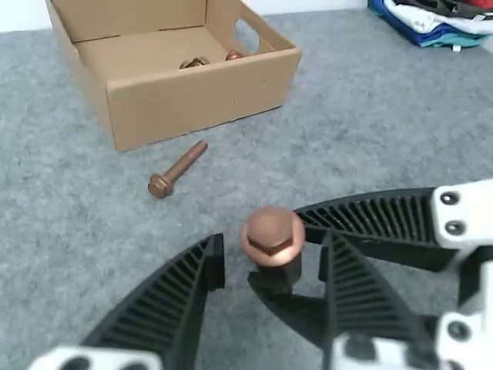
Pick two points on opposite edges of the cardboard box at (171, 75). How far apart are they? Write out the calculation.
Real span ≈ 20.5 cm
Edge pixels: (75, 75), (293, 75)
Span in pixels = 293 - 75 = 218 px
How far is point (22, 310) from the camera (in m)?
0.205
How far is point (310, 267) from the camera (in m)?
0.256
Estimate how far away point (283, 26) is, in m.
0.494
